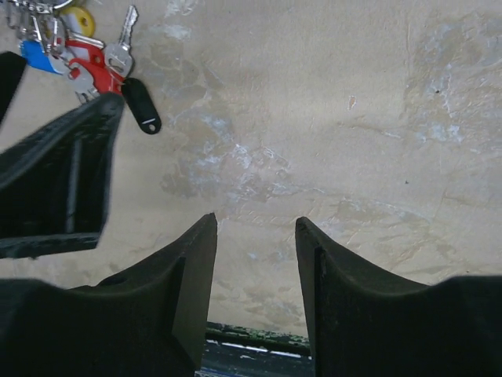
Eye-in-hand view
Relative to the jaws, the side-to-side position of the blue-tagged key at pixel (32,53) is 18.8 cm left.
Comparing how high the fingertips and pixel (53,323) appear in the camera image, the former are higher.
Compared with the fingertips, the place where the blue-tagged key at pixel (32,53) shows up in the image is higher.
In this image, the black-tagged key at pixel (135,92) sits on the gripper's left.
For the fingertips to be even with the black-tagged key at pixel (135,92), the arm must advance 13.9 cm.
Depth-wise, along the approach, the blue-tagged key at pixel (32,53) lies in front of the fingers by 17.2 cm.
